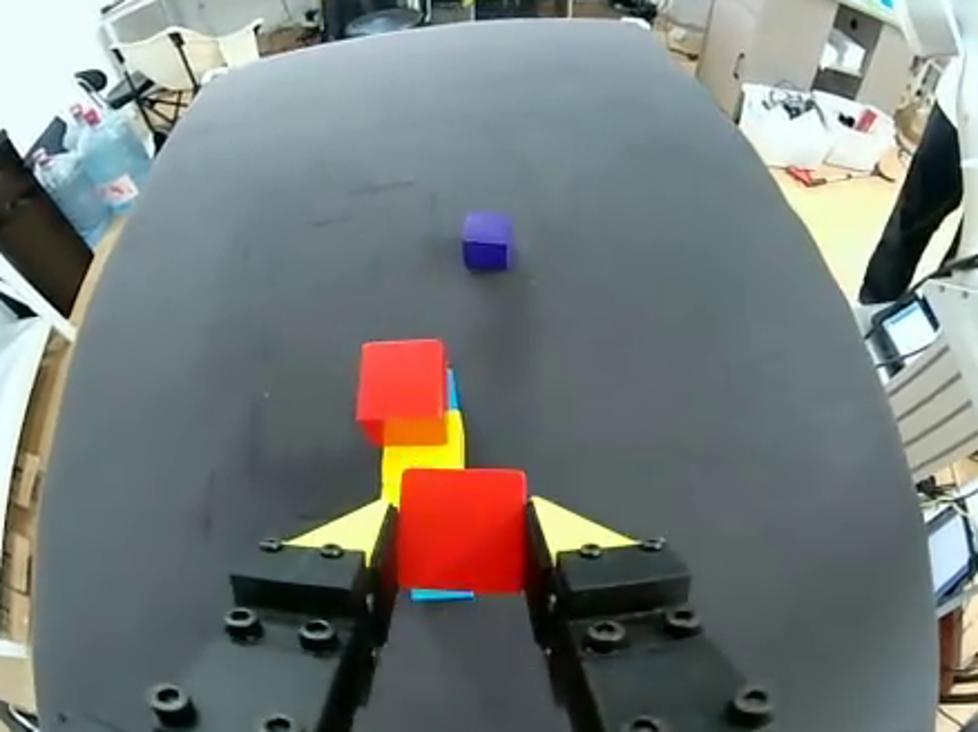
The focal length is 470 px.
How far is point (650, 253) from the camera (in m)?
0.339
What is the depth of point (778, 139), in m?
1.447
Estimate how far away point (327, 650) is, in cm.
6.2
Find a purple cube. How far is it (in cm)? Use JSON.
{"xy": [485, 228], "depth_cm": 31.9}
